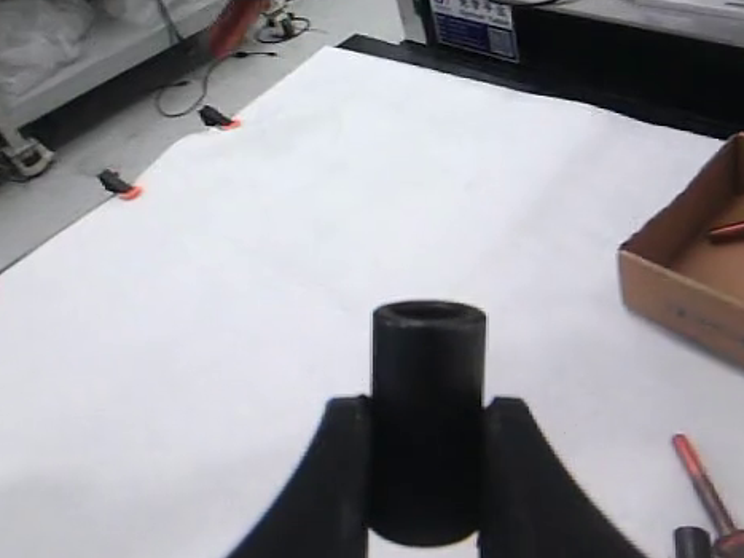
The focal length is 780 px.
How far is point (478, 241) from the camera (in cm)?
57.1
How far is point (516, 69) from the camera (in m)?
0.769
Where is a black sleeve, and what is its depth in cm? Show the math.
Pixel: (427, 349)
Opposite edges: (424, 547), (428, 300)
Size in the image = √((428 - 424)² + (547 - 300)²) = 247 px
Actual size ≈ 3.4 cm
Depth = focal length · actual size / size in the image = 780 · 3.4 / 247 = 10.7 cm
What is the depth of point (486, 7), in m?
0.765
